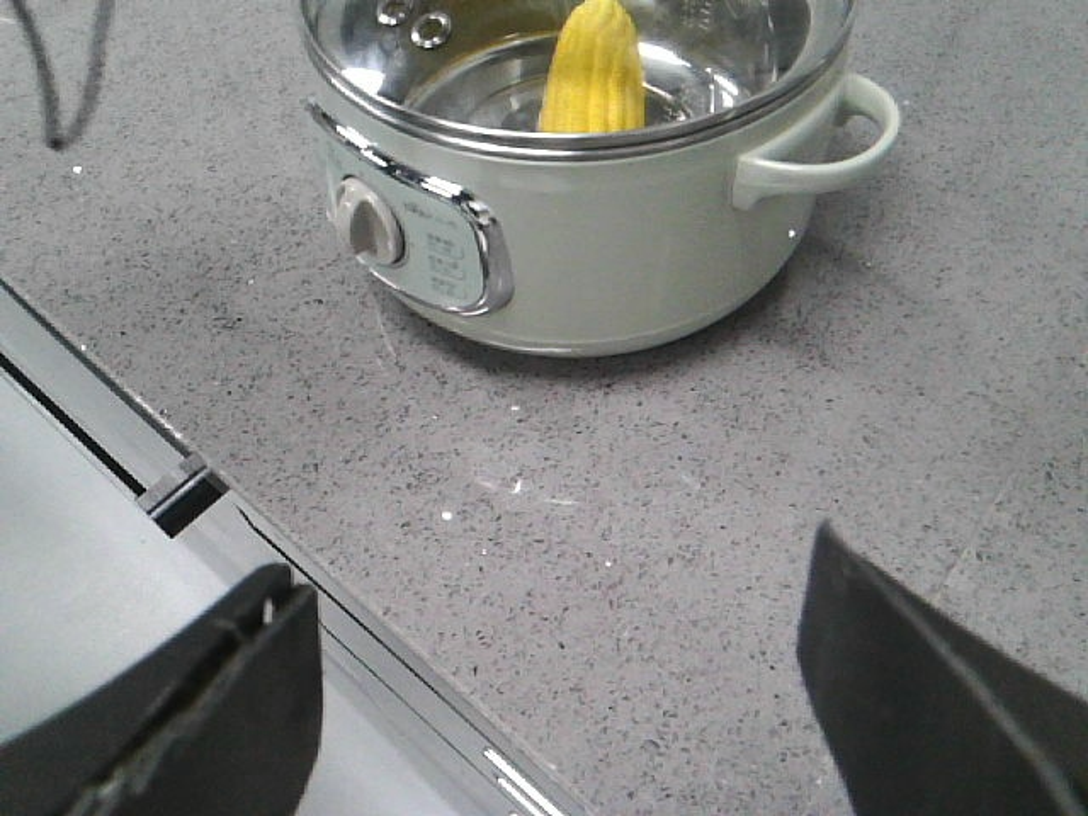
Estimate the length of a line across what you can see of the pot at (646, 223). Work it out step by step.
Real size ≈ 21.4 cm
Edge pixels: (327, 179), (857, 179)
Size in the image = 857 − 327 = 530 px
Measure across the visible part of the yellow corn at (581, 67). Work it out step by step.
Real size ≈ 4.5 cm
Edge pixels: (549, 67), (641, 67)
Size in the image = 641 − 549 = 92 px
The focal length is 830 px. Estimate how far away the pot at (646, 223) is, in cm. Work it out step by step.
Distance = focal length × real size / size in the image = 830 × 21.4 / 530 = 33.5 cm
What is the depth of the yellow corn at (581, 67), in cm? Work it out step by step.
Distance = focal length × real size / size in the image = 830 × 4.5 / 92 = 40.6 cm
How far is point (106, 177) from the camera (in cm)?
50.7
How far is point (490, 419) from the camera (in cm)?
39.5
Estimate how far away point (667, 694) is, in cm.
31.9
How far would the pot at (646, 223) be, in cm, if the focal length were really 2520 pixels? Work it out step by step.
Distance = focal length × real size / size in the image = 2520 × 21.4 / 530 = 101.8 cm
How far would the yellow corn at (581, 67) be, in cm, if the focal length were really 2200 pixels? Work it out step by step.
Distance = focal length × real size / size in the image = 2200 × 4.5 / 92 = 107.6 cm
